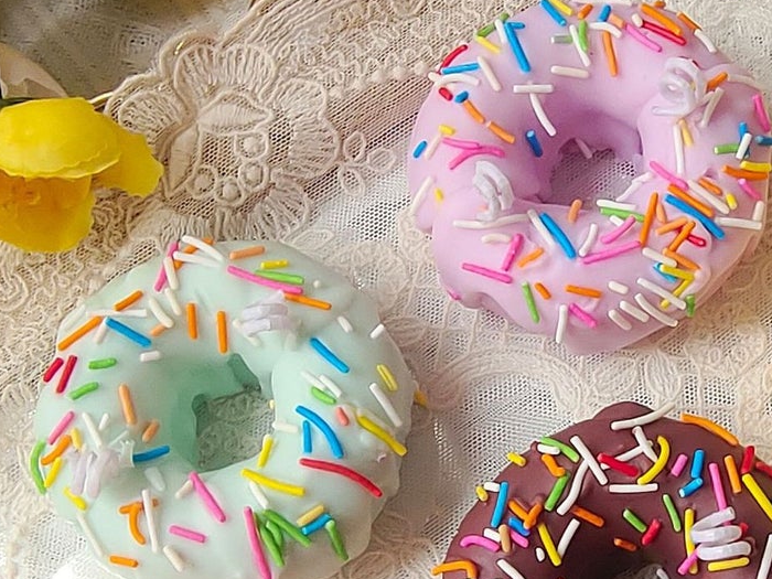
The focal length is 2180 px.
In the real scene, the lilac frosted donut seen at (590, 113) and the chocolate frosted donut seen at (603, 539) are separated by 9 centimetres, point to point.
